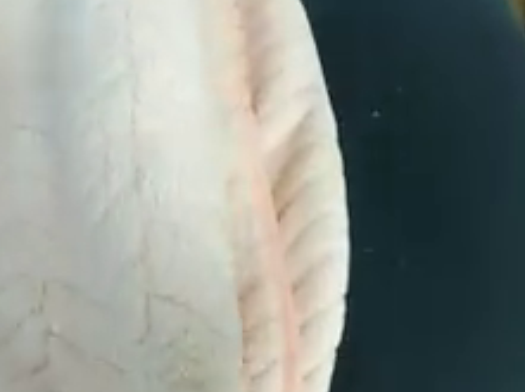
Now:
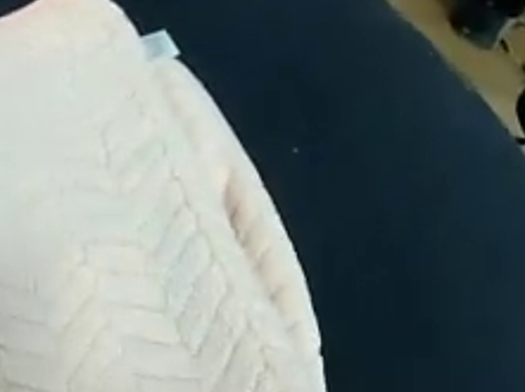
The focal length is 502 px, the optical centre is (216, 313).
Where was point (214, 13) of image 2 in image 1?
out of view
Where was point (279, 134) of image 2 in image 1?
[364, 87]
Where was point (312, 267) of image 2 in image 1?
[358, 238]
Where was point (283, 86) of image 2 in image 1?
[384, 39]
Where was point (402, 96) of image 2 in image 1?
[495, 100]
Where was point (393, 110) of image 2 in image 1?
[482, 111]
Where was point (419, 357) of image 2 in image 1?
[425, 380]
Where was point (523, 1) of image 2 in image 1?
out of view
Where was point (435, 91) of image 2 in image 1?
out of view
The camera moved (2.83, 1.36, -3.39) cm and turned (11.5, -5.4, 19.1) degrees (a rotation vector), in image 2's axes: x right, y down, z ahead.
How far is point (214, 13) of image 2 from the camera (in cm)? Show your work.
Same point in image 1: out of view, so can't triangulate
Depth ≈ 33.3 cm
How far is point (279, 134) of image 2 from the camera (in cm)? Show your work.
Same point in image 1: (364, 87)
Lens distortion: too large to triangulate
Depth ≈ 28.8 cm
